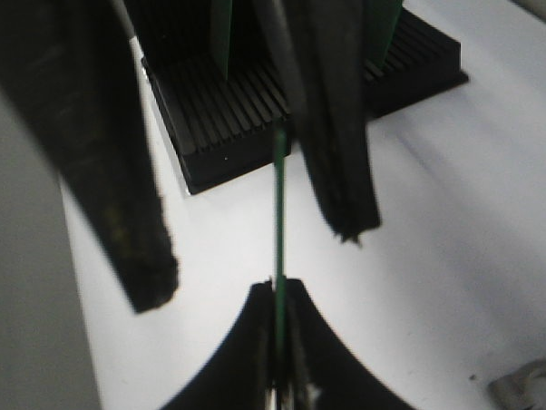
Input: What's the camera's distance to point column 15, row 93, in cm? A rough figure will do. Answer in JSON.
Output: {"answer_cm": 7}
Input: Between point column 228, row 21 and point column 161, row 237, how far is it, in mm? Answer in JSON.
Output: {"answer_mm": 341}
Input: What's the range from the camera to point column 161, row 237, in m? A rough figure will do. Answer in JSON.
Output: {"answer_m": 0.08}
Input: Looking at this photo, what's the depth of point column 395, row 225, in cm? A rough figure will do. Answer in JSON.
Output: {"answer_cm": 33}
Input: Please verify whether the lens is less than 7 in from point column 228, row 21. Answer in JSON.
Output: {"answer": false}
